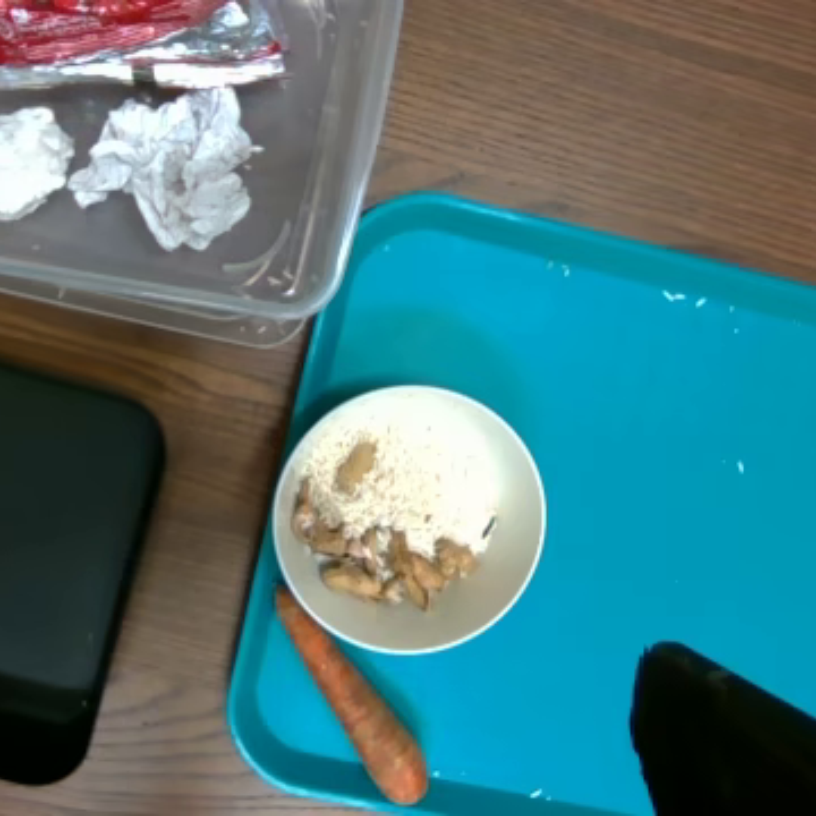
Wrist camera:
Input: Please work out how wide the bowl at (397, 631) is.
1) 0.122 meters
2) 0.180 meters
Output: 1)
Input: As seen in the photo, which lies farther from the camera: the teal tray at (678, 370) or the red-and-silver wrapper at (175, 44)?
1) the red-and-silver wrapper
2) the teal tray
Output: 2)
